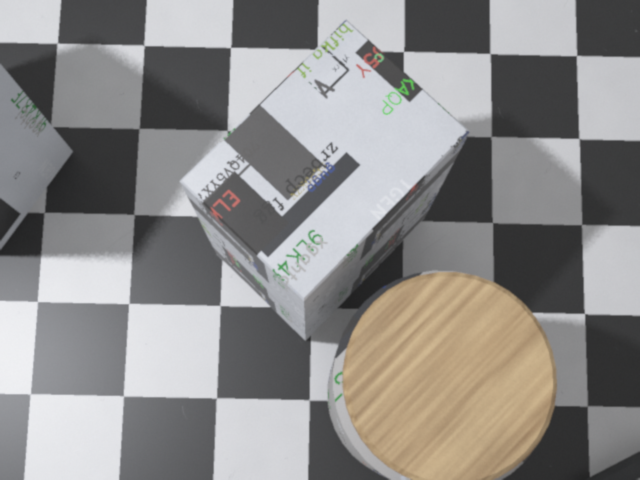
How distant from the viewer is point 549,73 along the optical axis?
554 millimetres

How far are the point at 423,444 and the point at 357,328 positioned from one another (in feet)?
0.163

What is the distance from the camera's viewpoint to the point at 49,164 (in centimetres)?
52.3

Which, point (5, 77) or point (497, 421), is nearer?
point (497, 421)

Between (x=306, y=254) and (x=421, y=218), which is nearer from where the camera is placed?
(x=306, y=254)

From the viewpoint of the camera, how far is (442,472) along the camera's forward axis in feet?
1.209

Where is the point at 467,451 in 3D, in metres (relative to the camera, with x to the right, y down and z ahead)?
(0.055, 0.079, 0.370)

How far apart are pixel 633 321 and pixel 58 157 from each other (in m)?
0.317

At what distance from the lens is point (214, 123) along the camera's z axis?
547mm

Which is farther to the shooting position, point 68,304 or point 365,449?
point 68,304

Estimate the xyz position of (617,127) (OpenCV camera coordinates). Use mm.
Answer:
(164, -62, 549)

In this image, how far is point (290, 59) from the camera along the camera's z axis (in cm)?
55.4

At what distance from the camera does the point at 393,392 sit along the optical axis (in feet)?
1.227

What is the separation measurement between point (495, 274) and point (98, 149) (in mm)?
225

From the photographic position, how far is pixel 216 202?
0.377m

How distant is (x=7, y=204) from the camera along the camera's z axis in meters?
0.505

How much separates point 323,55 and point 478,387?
141mm
